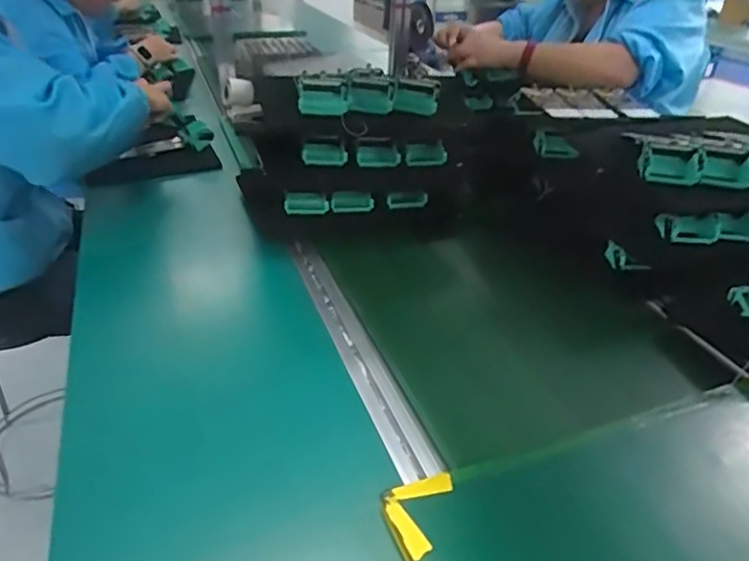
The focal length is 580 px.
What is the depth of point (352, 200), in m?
0.944
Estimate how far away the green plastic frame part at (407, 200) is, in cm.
97.0
